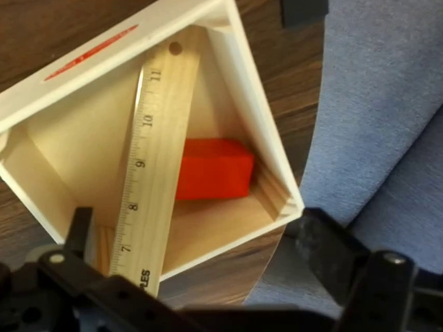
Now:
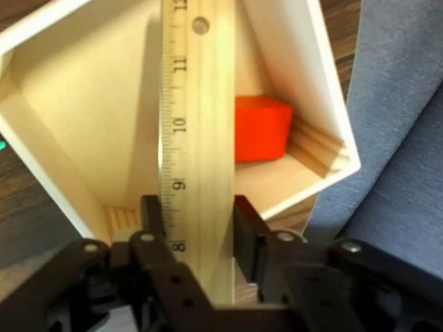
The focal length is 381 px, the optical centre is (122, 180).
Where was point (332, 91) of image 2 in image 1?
[278, 153]
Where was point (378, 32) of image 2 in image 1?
[393, 36]
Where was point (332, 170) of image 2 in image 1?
[281, 214]
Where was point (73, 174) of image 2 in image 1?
[69, 203]
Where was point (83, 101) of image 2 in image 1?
[79, 141]
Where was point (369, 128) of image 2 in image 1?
[381, 131]
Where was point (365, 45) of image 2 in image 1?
[380, 50]
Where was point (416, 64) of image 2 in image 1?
[432, 68]
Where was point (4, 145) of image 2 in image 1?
hidden
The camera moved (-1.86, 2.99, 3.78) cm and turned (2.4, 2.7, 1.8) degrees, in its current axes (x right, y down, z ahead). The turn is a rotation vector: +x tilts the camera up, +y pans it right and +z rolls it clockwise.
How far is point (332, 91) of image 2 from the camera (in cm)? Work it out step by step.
In image 1: (278, 153)
Lens distortion: small
Corrected for the turn = (278, 153) rotated by (-2.4, -2.7, -1.8) degrees = (256, 165)
Disparity in x = 256 - 332 = -76 px
Pixels from centre = 256 - 122 = 134 px
Depth = (focal length · move right - pixels from centre · move ahead) / disparity = (381 · (-1.86) - 134 · 3.78) / (-76) = (-708.66 - 506.52) / (-76) = -1215.18 / (-76) = 16.0 cm
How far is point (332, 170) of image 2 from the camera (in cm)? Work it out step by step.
In image 1: (281, 214)
Lens distortion: small
Corrected for the turn = (281, 214) rotated by (-2.4, -2.7, -1.8) degrees = (262, 225)
Disparity in x = 262 - 332 = -70 px
Pixels from centre = 262 - 122 = 140 px
Depth = (focal length · move right - pixels from centre · move ahead) / disparity = (381 · (-1.86) - 140 · 3.78) / (-70) = (-708.66 - 529.2) / (-70) = -1237.86 / (-70) = 17.7 cm
